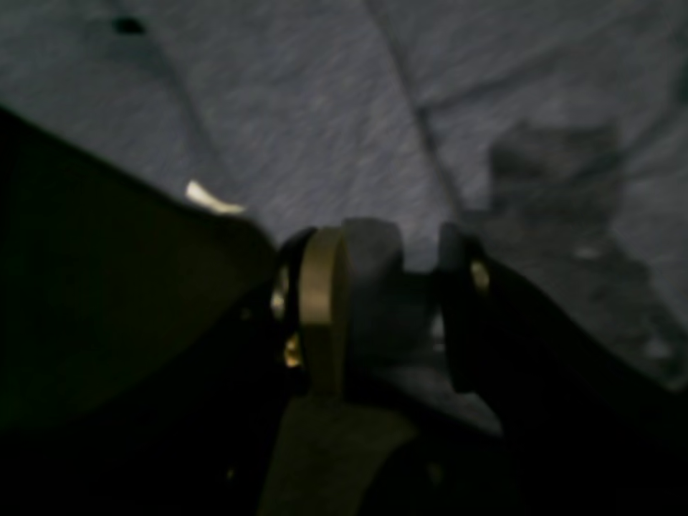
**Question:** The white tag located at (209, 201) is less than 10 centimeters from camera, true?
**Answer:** No

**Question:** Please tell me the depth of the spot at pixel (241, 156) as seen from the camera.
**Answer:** Around 14.8 centimeters

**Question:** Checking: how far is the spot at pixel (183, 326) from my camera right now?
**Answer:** Around 17.9 centimeters

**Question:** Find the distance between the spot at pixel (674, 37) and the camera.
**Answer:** Around 11.8 centimeters

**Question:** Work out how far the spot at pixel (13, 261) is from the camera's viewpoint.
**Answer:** Around 20.5 centimeters

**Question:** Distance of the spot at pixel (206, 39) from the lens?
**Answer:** Around 15.3 centimeters

